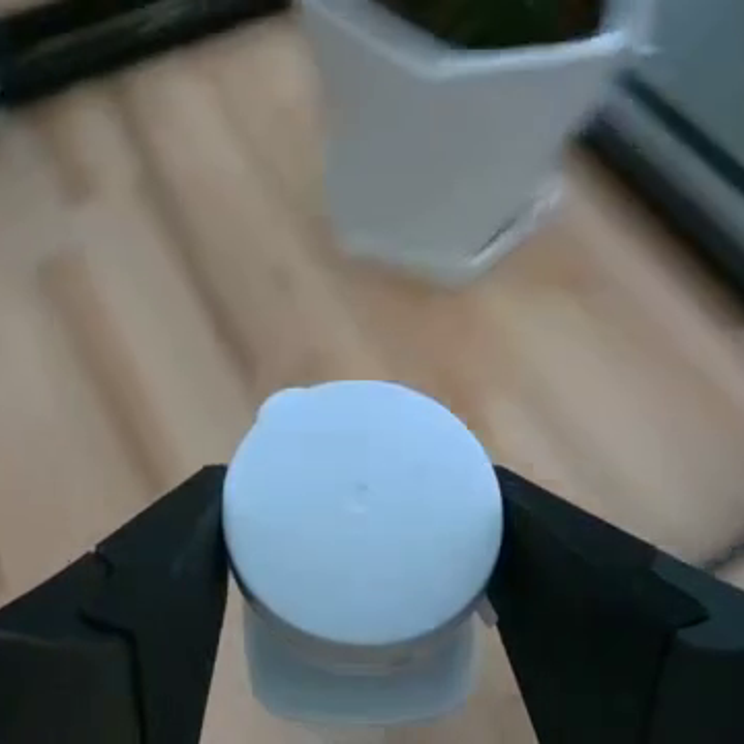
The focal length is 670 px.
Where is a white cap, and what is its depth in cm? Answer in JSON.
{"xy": [364, 507], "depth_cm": 9.1}
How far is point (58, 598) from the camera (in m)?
0.06
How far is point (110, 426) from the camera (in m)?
0.34
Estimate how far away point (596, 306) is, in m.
0.36
